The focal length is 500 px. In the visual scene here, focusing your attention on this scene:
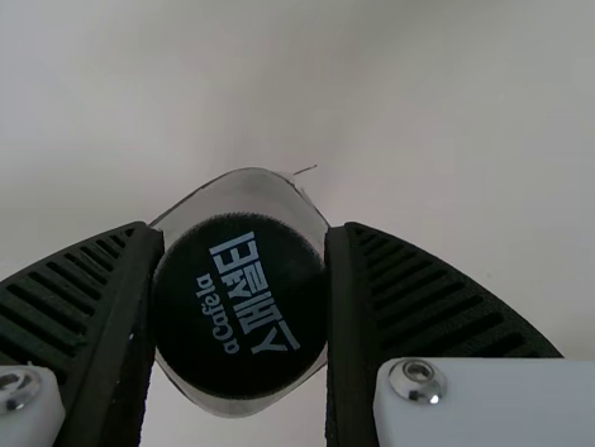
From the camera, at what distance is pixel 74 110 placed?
0.297 metres

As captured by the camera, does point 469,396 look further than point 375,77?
No

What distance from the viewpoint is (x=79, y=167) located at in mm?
293

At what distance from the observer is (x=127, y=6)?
1.019ft

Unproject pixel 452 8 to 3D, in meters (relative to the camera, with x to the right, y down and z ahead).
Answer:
(0.109, -0.152, 0.341)

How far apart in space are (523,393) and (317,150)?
0.255 meters

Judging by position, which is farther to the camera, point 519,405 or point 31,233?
point 31,233

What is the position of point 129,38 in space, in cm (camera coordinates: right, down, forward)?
(-10.9, -11.9, 30.8)

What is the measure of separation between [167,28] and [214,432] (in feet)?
0.817

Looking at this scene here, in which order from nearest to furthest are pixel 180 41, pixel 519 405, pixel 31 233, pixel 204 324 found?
pixel 519 405 < pixel 204 324 < pixel 31 233 < pixel 180 41

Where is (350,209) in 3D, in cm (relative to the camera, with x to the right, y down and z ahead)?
(3.3, -0.9, 31.1)

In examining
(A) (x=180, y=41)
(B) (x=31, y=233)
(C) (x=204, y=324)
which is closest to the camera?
(C) (x=204, y=324)

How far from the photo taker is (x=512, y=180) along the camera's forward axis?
1.076 feet

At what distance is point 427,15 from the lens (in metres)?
0.338

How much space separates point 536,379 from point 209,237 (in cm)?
6.7

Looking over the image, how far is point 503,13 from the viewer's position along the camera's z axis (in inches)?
13.61

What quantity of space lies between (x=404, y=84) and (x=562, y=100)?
113 mm

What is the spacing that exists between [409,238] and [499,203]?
66 millimetres

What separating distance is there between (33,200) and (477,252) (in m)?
0.275

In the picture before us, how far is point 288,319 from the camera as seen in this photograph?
111 mm

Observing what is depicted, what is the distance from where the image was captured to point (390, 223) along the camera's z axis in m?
0.313

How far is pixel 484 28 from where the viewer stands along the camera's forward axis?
0.342m

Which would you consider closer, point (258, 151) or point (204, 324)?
point (204, 324)
